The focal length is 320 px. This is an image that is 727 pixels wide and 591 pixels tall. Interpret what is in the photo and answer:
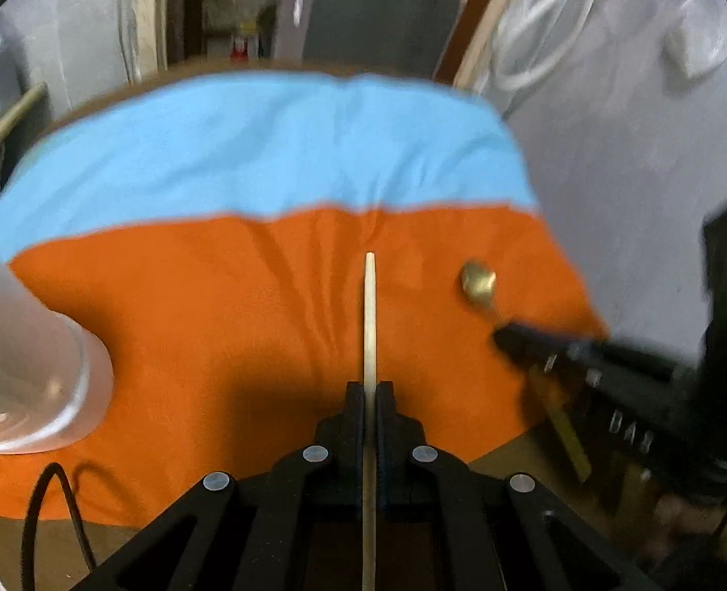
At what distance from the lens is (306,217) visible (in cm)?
17.5

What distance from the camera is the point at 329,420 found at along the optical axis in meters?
0.094

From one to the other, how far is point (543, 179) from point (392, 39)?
651 mm

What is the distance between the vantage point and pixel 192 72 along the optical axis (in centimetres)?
20.7

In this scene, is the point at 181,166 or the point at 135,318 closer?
the point at 135,318

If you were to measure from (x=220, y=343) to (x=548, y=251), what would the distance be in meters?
0.234

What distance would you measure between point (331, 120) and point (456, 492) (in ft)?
0.777

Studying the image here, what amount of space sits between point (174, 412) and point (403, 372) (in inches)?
4.07

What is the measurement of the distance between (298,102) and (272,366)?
0.198 metres

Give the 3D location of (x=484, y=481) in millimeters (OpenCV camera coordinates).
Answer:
(32, 48, 68)

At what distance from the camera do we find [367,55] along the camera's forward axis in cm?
80.5

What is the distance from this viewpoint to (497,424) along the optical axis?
0.136 meters

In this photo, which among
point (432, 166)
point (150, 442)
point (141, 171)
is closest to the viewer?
point (150, 442)

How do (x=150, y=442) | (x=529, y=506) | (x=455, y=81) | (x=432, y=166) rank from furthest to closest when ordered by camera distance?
1. (x=455, y=81)
2. (x=432, y=166)
3. (x=150, y=442)
4. (x=529, y=506)

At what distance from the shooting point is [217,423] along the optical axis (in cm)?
11.1

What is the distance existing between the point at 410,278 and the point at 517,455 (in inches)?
4.30

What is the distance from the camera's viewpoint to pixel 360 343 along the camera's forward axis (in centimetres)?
14.5

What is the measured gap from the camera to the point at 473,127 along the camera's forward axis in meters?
0.255

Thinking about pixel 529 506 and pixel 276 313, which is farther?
pixel 276 313

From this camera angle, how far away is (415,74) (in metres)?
0.926

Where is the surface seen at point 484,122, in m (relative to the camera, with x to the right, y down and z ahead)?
(0.117, -0.171, 0.263)

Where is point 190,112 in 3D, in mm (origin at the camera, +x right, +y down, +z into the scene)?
(-126, -136, 179)

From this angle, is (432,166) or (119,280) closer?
(119,280)
